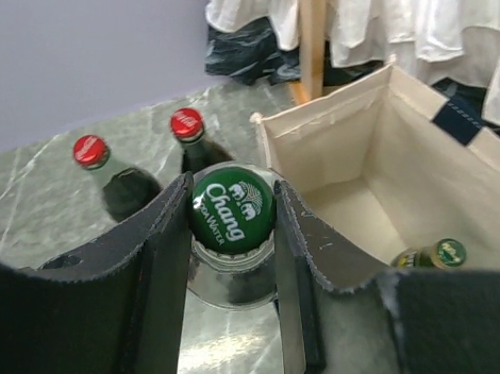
If the Chang bottle at (128, 187) were nudged slightly to the right from the camera's view, would the Chang bottle at (128, 187) and the green-capped bottle at (447, 254) end up closer together or further apart?
(A) closer together (B) further apart
Answer: A
Would a gripper starting at the left edge of the image have less or more risk of hitting the bag at (385, 158) than one at the right edge?
(A) more (B) less
Answer: B
Compared with panning right, does panning the camera left carry more or less chance of the Chang bottle at (128, 187) blocking the middle of the view?
(A) more (B) less
Answer: A
Sliding the red Coca-Cola cap at (186, 123) straight sideways in the image until it meets the green-capped bottle at (447, 254), which direction would it travel: left or right?
(A) right (B) left
Answer: A
